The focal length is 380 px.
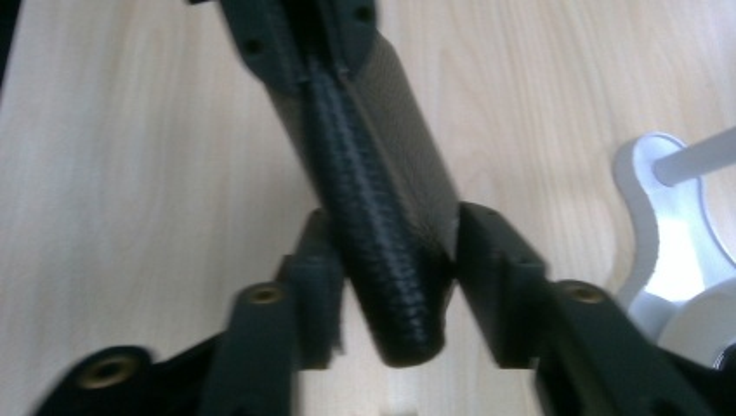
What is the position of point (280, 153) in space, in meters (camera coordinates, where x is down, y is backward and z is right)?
(-0.030, -0.211, -0.049)

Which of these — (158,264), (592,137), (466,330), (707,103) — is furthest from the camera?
(707,103)

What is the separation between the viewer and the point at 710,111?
0.289m

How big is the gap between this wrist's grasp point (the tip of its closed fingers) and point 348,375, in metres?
0.110

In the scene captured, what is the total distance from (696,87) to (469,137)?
0.674 ft

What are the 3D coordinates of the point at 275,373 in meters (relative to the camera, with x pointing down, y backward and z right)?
(0.022, -0.050, -0.012)

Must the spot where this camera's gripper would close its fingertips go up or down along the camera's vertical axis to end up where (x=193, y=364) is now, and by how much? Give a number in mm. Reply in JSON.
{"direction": "down", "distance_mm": 19}

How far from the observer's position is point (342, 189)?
71 millimetres

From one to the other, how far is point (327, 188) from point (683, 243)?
26.2 centimetres

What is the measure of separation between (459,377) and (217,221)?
151 millimetres

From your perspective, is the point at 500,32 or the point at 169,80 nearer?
the point at 169,80

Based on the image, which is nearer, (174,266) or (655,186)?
(174,266)

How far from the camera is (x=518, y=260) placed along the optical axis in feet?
0.224

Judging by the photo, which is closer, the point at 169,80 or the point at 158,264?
the point at 158,264

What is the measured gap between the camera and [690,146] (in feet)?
0.750

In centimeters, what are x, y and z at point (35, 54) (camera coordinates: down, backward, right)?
(-8.1, -19.7, -17.4)

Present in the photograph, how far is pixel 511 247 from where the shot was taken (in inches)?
2.90

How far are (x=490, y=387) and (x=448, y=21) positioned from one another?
0.764 ft

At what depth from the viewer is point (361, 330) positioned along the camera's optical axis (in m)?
0.195

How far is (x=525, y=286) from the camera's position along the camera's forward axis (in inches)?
2.67

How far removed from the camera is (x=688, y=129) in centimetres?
27.9

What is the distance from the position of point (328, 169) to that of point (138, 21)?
21.3 cm

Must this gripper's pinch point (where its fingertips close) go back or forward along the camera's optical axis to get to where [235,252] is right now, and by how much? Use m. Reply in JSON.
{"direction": "forward", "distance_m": 0.080}

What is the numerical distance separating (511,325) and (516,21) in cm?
26.9

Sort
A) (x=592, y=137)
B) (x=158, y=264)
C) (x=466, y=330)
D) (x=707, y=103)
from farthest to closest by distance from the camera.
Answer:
(x=707, y=103) → (x=592, y=137) → (x=466, y=330) → (x=158, y=264)

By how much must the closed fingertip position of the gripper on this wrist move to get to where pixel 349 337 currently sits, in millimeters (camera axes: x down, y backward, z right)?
(60, -80, -18)

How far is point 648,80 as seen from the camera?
0.931ft
